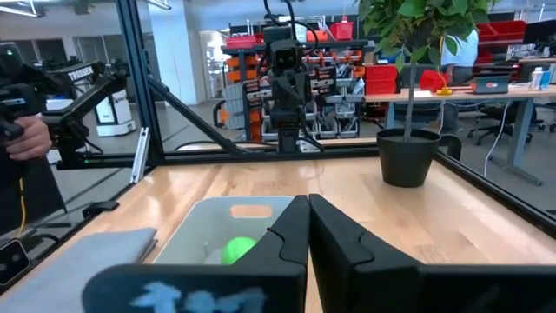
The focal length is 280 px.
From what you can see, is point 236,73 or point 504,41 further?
point 504,41

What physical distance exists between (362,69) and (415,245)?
2.13 m

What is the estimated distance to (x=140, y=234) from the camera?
0.42 meters

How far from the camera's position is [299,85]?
0.51 metres

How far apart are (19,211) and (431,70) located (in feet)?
11.56

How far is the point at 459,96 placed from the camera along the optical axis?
7.146 ft

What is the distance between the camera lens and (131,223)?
481 mm

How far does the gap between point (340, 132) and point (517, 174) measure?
165.2cm

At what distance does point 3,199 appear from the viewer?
1.91m

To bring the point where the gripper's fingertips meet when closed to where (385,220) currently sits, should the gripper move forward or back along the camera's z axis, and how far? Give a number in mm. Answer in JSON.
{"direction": "forward", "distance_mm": 345}

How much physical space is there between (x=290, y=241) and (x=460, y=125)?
444.9 centimetres

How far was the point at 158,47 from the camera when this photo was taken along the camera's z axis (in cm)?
488.5

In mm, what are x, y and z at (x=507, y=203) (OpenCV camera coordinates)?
(382, 77, 465)

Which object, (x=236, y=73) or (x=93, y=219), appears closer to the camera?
(x=93, y=219)

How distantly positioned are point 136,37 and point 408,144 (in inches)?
25.57

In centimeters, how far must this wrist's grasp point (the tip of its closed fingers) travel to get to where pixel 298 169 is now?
57.3

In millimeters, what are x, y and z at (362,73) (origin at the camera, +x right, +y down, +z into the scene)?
(681, -686, 2287)

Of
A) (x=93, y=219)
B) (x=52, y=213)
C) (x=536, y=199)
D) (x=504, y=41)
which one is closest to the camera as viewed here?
(x=93, y=219)

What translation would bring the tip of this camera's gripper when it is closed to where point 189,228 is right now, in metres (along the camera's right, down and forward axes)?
(-0.119, 0.067, 0.232)

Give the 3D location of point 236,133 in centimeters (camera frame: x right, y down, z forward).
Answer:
(-47.9, -27.1, 317.0)

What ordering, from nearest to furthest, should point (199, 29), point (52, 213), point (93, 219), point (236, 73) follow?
point (93, 219), point (52, 213), point (236, 73), point (199, 29)

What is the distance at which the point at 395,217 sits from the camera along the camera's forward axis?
18.03 inches

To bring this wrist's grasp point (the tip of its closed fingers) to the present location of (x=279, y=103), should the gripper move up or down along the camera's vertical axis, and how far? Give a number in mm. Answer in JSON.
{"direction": "up", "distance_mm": 121}

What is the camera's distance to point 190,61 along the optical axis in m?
4.91

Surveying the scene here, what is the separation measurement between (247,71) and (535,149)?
3.20m

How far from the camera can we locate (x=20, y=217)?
200.4cm

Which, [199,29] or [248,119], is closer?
[248,119]
